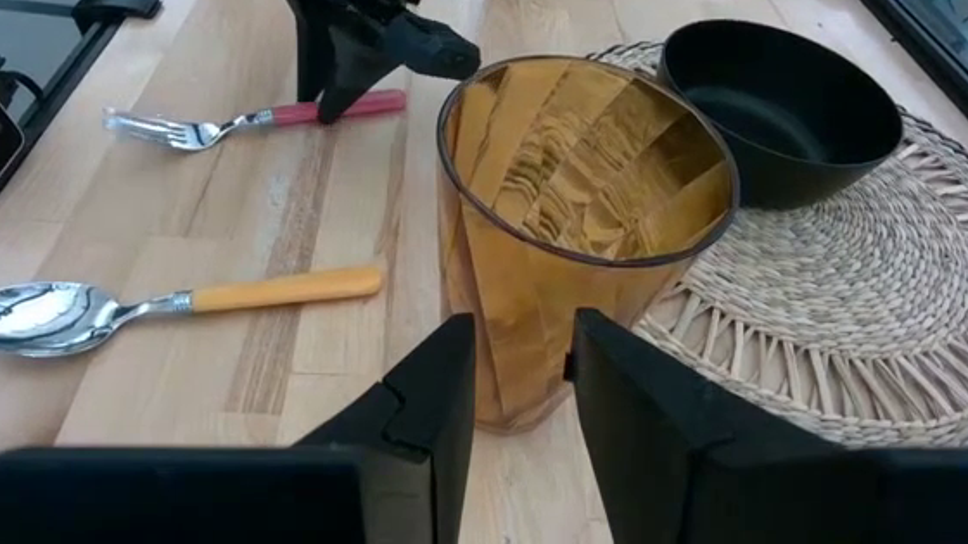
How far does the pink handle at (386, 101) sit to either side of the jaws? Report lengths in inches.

2.7 in left.

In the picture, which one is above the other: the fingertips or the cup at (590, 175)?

The cup at (590, 175) appears above the fingertips in the picture.

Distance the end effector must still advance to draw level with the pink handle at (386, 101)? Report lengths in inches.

Something like 12.6 in.

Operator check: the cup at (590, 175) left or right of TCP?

Pretty sure it's right.

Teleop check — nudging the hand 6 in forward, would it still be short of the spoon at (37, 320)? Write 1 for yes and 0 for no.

0

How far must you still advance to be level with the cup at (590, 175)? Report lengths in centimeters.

11.8 cm along the approach axis.

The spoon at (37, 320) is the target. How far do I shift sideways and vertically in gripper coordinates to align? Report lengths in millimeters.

Go 205 mm left and 69 mm down.

